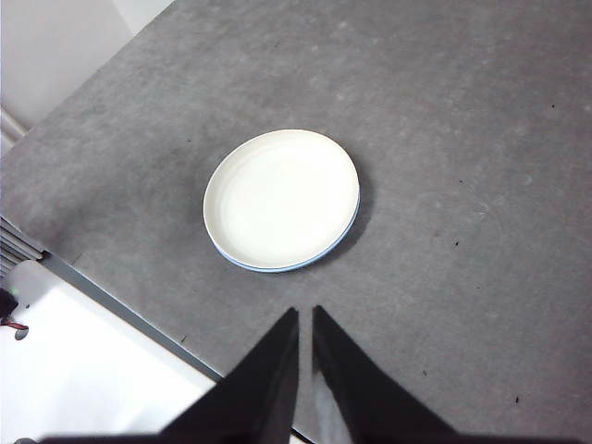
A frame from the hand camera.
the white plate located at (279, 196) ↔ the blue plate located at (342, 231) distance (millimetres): 113
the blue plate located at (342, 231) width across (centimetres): 20.2
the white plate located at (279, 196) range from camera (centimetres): 54.9
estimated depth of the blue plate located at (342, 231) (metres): 0.480
